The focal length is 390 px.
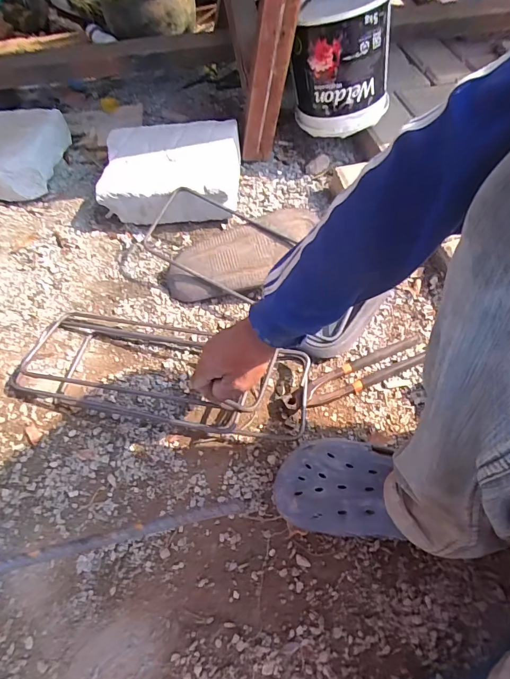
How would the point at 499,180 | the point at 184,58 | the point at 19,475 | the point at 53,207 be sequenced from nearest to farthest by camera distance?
the point at 499,180 < the point at 19,475 < the point at 53,207 < the point at 184,58

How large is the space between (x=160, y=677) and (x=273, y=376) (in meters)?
0.364

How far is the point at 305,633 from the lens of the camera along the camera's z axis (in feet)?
1.370

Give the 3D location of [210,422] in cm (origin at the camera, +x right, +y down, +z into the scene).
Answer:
(-6.2, 11.5, 54.6)

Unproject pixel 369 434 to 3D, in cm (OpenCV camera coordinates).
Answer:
(15.3, 12.7, 52.7)

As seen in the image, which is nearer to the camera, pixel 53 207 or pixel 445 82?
pixel 53 207

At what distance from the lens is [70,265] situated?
68.7cm

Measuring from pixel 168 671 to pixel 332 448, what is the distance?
11.41 inches

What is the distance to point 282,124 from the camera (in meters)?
0.912

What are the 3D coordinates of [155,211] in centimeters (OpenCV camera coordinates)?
(-17.7, -22.8, 69.9)

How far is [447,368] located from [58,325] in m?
0.583

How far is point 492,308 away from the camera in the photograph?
0.189m

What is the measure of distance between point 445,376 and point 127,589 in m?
0.429

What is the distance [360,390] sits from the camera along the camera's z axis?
55.6 cm

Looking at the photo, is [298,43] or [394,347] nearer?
[394,347]

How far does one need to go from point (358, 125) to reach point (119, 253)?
51.1cm

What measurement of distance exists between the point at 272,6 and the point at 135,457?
705mm

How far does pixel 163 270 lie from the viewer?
68.3 centimetres

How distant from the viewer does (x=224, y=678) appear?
0.404m

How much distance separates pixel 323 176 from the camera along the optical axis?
0.790 m

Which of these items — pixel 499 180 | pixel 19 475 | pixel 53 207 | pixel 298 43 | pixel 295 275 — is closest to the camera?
pixel 499 180

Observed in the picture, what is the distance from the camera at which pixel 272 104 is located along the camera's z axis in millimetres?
710

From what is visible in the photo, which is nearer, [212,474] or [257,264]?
[212,474]
